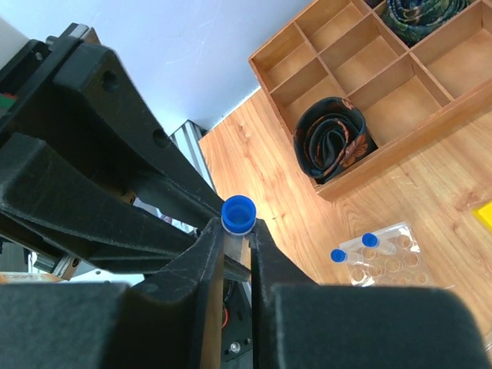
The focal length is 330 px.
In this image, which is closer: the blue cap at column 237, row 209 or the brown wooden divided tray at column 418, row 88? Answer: the blue cap
